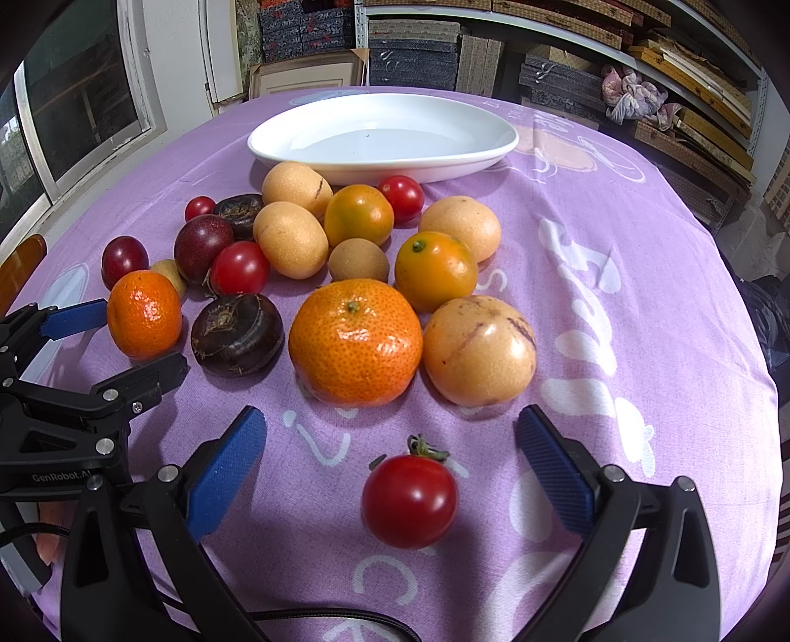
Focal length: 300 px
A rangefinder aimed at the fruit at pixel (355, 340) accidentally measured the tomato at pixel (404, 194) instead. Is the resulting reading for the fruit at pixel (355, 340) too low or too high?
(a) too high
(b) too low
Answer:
(a)
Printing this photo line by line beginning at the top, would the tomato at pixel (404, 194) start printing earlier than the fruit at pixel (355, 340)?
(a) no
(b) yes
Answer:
(b)
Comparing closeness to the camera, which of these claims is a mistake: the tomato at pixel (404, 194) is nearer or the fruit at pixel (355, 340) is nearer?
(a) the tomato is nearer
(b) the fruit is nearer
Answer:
(a)
